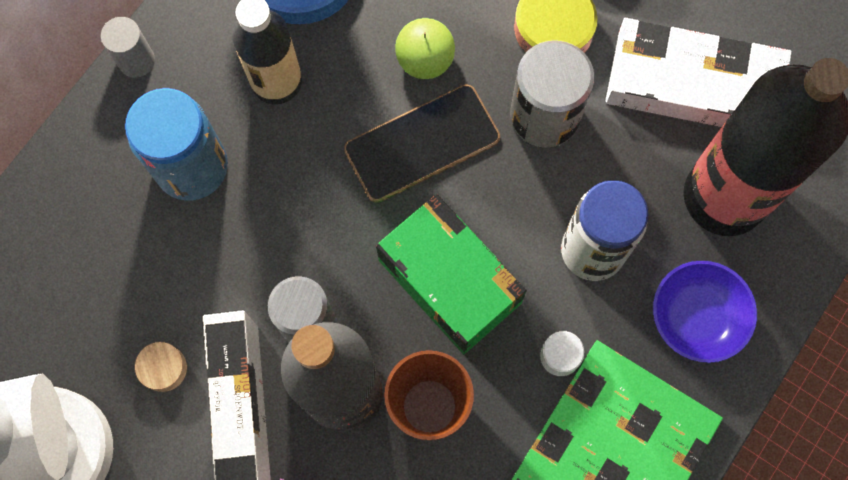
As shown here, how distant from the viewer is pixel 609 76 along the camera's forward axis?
1181 mm

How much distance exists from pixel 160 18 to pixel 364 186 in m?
0.296

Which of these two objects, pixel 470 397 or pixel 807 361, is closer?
pixel 470 397

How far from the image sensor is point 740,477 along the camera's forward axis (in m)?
1.865

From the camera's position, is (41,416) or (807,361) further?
(807,361)

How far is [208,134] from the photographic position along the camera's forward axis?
3.461ft

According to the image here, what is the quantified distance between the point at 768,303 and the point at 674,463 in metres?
0.191

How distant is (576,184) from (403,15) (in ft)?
0.863

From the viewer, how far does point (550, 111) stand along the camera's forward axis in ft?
3.473

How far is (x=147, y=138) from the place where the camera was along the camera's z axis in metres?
1.032

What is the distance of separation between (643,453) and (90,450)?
1.730 ft

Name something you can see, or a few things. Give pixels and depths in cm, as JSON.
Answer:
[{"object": "cylinder", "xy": [562, 353], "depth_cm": 107.6}]

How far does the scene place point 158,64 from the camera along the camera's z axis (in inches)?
46.80

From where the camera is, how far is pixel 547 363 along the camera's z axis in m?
1.074

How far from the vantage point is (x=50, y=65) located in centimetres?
141.5

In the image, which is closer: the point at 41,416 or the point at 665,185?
the point at 41,416

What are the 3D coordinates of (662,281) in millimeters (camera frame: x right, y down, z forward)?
(235, 41, 1094)

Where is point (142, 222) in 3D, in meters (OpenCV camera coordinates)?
(-0.290, -0.018, 1.145)
